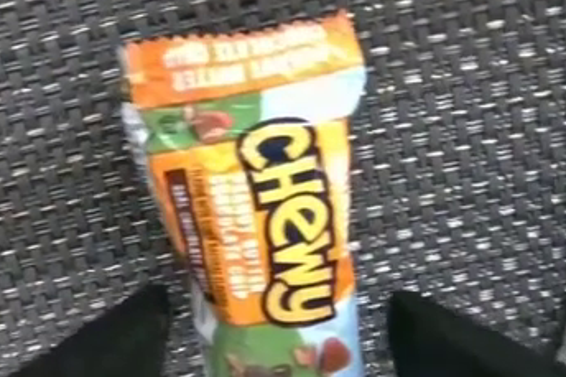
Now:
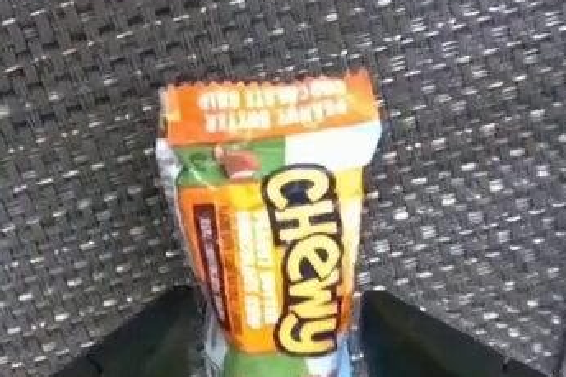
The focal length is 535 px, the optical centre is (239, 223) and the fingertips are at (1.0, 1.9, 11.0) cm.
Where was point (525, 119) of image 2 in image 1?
out of view
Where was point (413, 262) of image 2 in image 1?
[424, 137]
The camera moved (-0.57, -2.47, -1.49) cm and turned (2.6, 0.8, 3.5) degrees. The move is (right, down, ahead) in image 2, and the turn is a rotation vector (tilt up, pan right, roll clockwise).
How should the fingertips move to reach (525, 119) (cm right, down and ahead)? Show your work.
Match in image 1: out of view, so can't triangulate
Estimated depth ~ 11.9 cm
Right of the camera = (x - centre x) * depth / focal length = (525 - 239) * 11.9 / 535 = 6.4 cm
Down from the camera = (y - centre y) * depth / focal length = (119 - 223) * 11.9 / 535 = -2.3 cm
Offset = (right, down, depth) - fingertips = (6.4, -2.3, 11.9) - (1.0, 1.9, 11.0) = (5.4, -4.2, 0.9) cm
Between the fingers? no
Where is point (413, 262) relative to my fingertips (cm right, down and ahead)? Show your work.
Match in image 1: (424, 137)
Lens distortion: small
With the camera's turn undone = (424, 137) rotated by (-2.6, -0.8, -3.5) degrees = (410, 151)
Disparity in y = 151 - 262 = -111 px
Pixels from centre = 151 - 223 = -72 px
Depth = (focal length * move down - pixels from centre * move ahead) / disparity = (535 * (-2.47) - (-72) * (-1.49)) / (-111) = (-1321.45 - 107.28) / (-111) = -1428.73 / (-111) = 12.9 cm
Right of the camera = (x - centre x) * depth / focal length = (413 - 239) * 12.9 / 535 = 4.2 cm
Down from the camera = (y - centre y) * depth / focal length = (262 - 223) * 12.9 / 535 = 0.9 cm
Offset = (right, down, depth) - fingertips = (4.2, 0.9, 12.9) - (1.0, 1.9, 11.0) = (3.2, -1.0, 1.9) cm
Between the fingers? no
